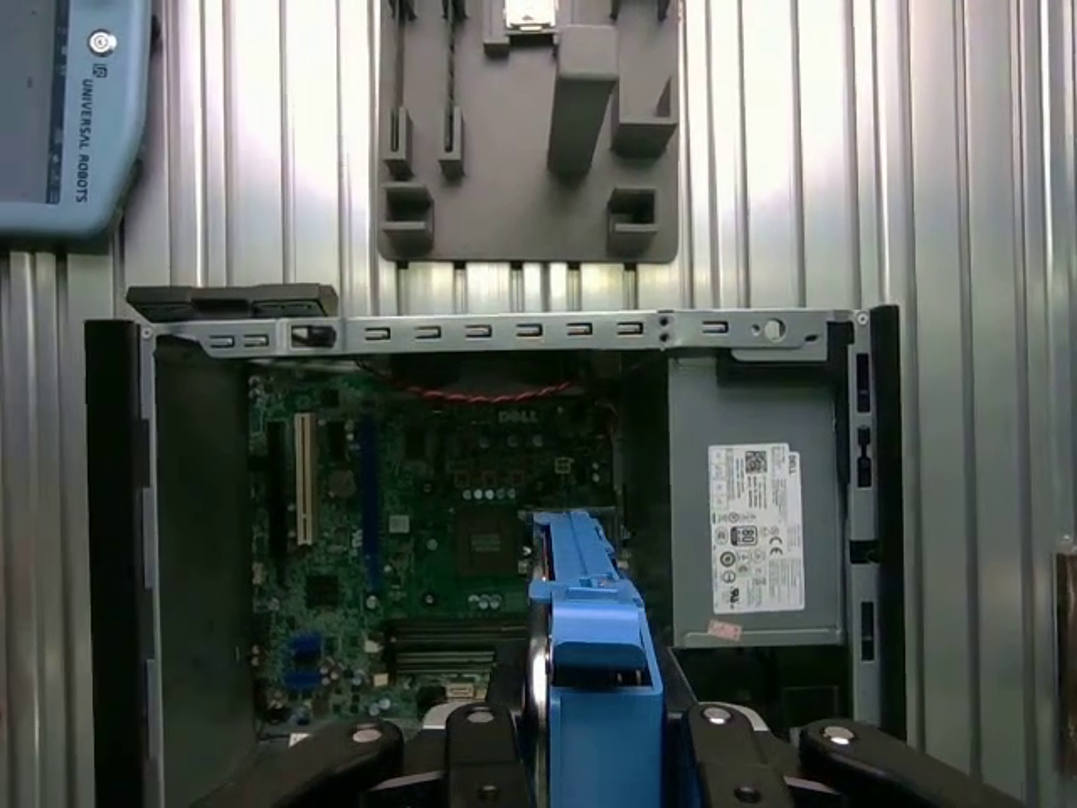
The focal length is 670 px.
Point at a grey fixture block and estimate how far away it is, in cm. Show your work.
Pixel: (524, 152)
Endpoints: (379, 132), (679, 132)
Span in pixels = 679 − 379 = 300 px
Physical span ≈ 19.9 cm
Distance = focal length × physical span ÷ span in pixels = 670 × 19.9 ÷ 300 = 44.4 cm
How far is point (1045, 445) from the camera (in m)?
0.470
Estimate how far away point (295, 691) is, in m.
0.441
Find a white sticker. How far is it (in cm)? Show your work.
Pixel: (753, 507)
Endpoints: (753, 445), (759, 612)
Span in pixels = √((759 − 753)² + (612 − 445)²) = 167 px
Physical span ≈ 7.7 cm
Distance = focal length × physical span ÷ span in pixels = 670 × 7.7 ÷ 167 = 30.9 cm
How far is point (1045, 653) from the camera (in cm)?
46.9
